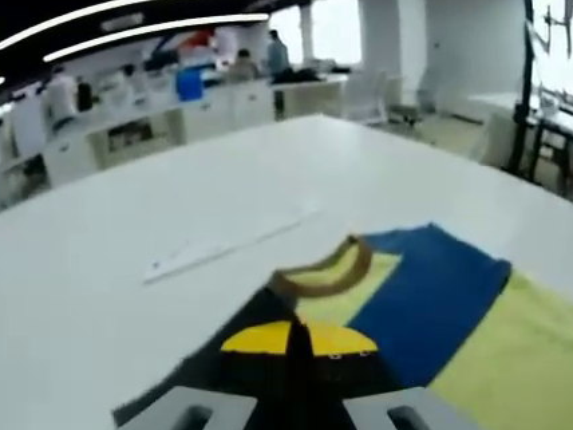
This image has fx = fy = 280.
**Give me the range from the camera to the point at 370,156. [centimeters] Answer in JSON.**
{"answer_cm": 64.6}

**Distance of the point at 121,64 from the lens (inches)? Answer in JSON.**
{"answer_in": 183.4}

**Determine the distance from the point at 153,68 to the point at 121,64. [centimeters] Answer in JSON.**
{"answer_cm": 75.3}

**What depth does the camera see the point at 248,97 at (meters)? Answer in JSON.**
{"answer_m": 2.223}

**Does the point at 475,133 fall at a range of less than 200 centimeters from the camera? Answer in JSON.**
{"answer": false}

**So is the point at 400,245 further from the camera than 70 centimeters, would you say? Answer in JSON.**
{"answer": false}

